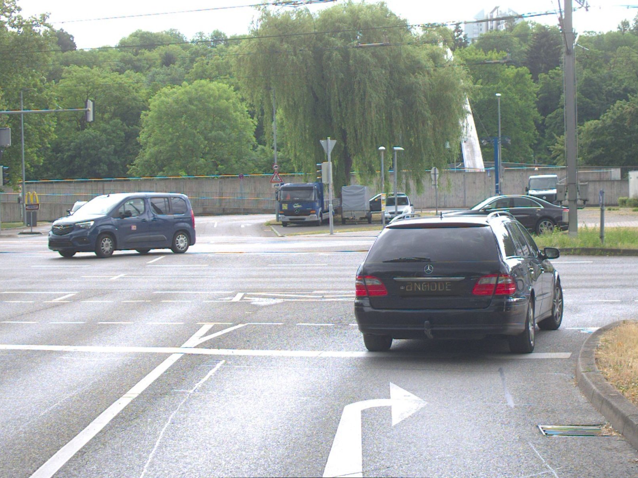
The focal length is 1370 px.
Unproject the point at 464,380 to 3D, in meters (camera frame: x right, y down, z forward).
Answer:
(1.34, 1.29, 12.59)

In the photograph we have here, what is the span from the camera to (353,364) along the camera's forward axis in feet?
45.3

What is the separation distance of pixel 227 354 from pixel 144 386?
285 centimetres

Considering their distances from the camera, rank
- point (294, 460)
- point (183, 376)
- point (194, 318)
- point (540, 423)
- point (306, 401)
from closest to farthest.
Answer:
point (294, 460), point (540, 423), point (306, 401), point (183, 376), point (194, 318)

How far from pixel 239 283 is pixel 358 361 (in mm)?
13113

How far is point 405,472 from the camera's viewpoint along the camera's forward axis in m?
8.25

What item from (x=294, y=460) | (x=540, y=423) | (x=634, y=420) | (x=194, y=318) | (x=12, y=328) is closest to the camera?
(x=294, y=460)

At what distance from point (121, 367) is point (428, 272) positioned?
3202mm

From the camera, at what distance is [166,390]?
1193 centimetres

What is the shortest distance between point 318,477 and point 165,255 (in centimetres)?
3013

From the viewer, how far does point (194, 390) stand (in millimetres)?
11868

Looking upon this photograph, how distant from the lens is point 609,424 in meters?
9.97

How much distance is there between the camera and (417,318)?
1350cm

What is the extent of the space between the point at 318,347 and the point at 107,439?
642 cm

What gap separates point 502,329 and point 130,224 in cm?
2512

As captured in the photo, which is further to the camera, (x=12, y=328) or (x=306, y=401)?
(x=12, y=328)

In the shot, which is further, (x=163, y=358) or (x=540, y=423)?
(x=163, y=358)

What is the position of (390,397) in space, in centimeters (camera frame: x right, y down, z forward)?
(60, 132, 1147)

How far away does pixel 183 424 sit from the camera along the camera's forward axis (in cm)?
1007

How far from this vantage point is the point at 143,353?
14862 mm

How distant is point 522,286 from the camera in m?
13.5

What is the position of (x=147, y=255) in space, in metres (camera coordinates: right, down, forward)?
(-4.74, 0.45, 37.80)

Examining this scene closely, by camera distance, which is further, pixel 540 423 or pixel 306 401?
pixel 306 401
